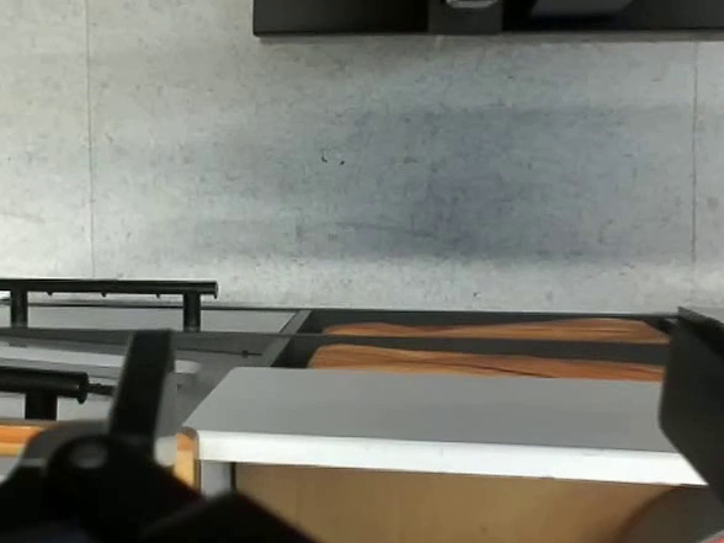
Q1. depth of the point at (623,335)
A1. The depth is 77 cm.

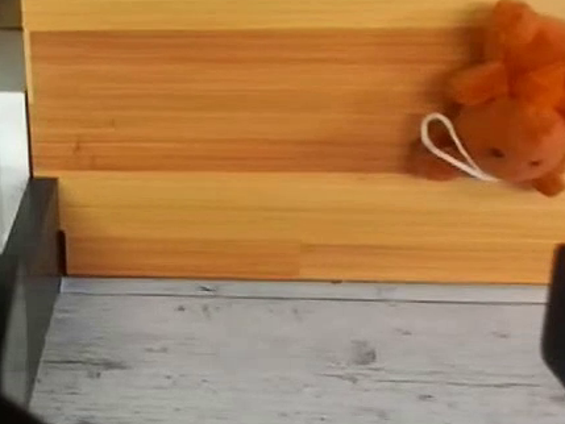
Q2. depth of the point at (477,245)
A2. The depth is 41 cm.

